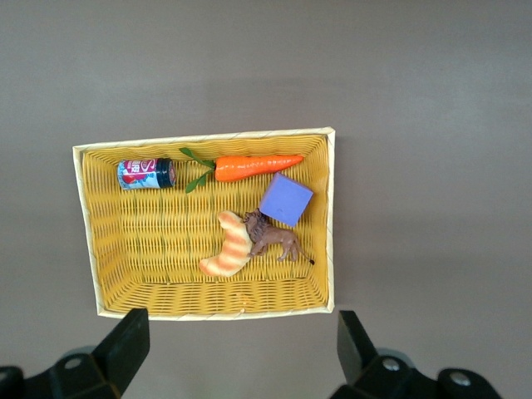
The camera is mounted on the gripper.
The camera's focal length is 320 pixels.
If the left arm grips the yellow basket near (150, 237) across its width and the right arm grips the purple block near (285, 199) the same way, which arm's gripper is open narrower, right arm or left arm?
right arm

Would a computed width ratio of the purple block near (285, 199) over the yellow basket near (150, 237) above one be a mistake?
yes

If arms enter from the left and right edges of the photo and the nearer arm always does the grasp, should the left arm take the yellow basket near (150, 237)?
yes

